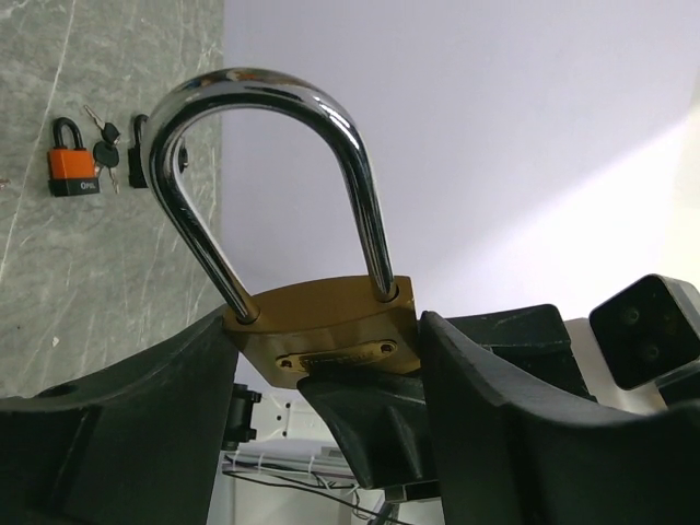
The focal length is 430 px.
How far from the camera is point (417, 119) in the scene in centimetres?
80.5

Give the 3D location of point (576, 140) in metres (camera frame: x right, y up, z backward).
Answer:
(0.421, 0.230, -0.783)

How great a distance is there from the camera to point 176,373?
92 millimetres

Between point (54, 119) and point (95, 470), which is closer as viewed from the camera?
point (95, 470)

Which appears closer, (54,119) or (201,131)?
(54,119)

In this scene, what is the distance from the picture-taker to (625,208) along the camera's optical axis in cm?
79.4

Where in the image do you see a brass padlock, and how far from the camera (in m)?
(328, 328), 0.121 m

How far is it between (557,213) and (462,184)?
188 mm

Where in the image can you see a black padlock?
(138, 152)

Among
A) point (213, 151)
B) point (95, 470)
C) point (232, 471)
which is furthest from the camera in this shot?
point (232, 471)

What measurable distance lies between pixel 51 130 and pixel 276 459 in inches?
29.00

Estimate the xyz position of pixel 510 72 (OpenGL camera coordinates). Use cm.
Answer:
(29.6, 35.3, -77.9)

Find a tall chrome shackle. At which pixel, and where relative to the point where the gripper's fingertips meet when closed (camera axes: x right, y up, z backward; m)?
(263, 88), offset (-0.010, 0.050, 0.071)

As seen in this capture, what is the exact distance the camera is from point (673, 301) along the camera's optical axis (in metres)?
0.18

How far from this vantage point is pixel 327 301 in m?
0.12

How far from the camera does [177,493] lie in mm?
93

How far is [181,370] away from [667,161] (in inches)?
37.30

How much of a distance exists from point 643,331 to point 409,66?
72.7 cm

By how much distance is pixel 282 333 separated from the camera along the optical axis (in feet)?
0.40

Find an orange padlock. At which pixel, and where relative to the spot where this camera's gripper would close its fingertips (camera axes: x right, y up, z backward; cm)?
[76,164], offset (-24.9, 11.2, -24.7)

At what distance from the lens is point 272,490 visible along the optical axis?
1038mm
